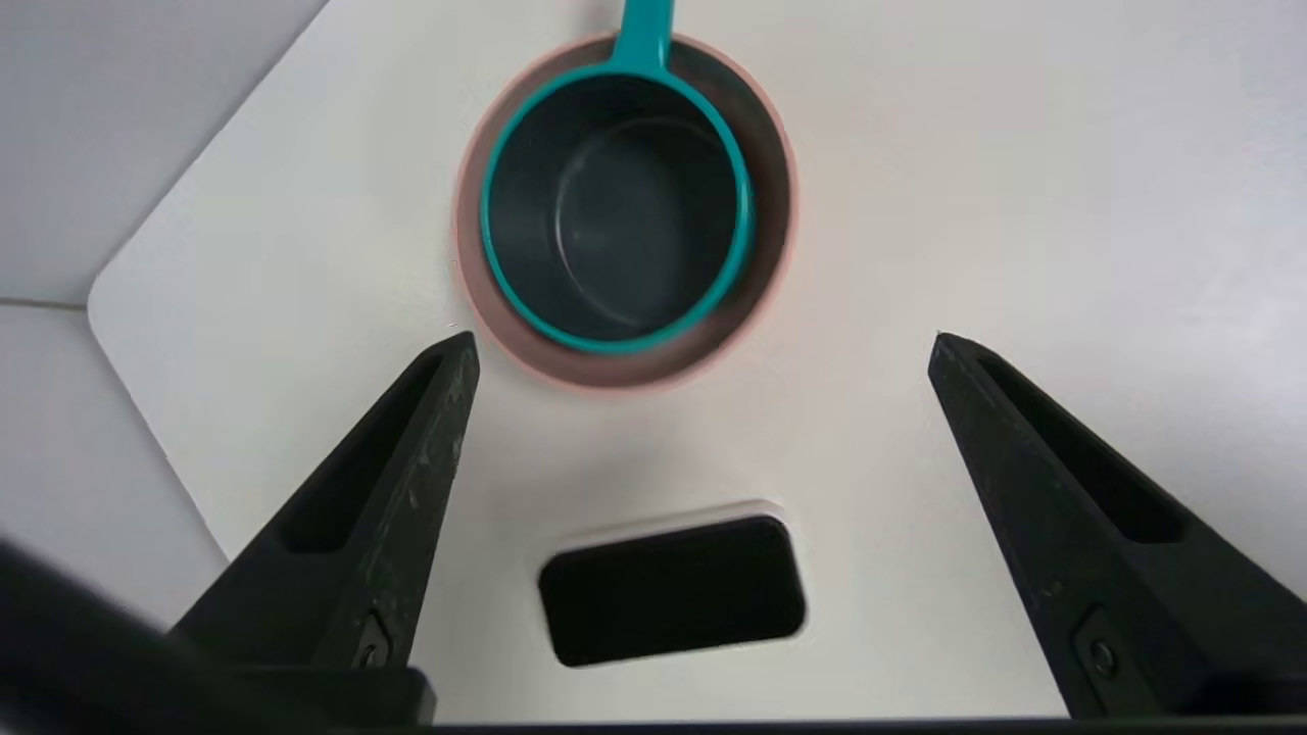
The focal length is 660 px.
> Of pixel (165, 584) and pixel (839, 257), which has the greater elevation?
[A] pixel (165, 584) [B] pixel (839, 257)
A
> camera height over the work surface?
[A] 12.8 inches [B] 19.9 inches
A
